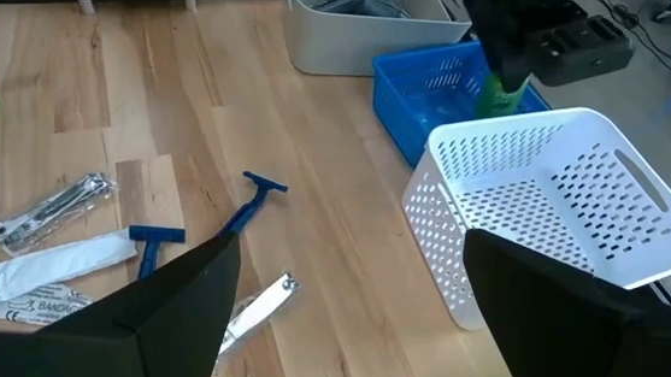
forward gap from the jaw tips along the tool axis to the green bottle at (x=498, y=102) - 0.26 m.
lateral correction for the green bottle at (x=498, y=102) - 0.15 m to the right.
